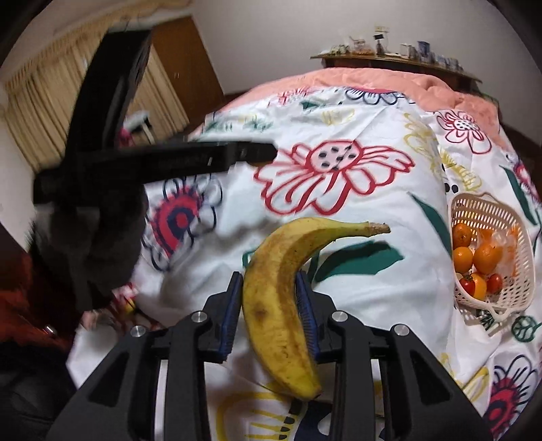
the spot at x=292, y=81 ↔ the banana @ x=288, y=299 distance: 133.8 centimetres
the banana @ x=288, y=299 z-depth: 10.4 centimetres
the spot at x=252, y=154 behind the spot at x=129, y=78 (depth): 7.9 centimetres
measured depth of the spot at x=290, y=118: 35.8 centimetres
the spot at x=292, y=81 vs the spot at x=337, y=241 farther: The spot at x=292, y=81
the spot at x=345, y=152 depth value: 26.4 centimetres
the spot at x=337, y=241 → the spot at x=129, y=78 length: 18.7 centimetres
